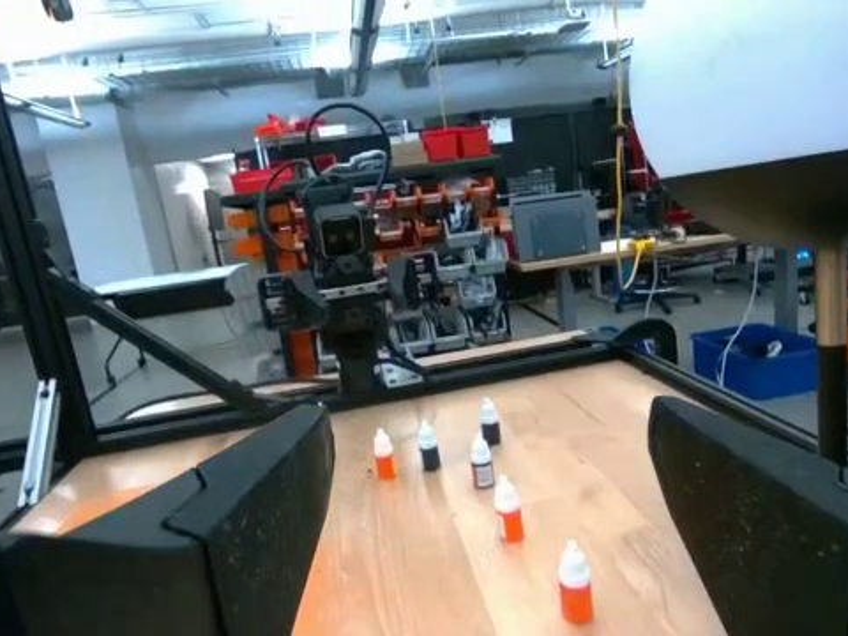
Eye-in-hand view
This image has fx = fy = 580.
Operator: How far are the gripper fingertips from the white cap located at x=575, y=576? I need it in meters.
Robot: Approximately 0.273 meters
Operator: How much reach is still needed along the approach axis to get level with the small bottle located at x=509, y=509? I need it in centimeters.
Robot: Approximately 25.7 centimeters
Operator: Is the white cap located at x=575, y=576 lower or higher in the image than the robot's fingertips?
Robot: Lower
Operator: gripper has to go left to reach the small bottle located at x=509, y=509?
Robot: No
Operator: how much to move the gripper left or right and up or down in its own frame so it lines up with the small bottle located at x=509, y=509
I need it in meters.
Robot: Right 0.042 meters, down 0.229 meters
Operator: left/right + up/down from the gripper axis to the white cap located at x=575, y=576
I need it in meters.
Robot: Right 0.069 meters, down 0.205 meters
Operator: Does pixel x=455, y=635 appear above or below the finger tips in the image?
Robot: Below
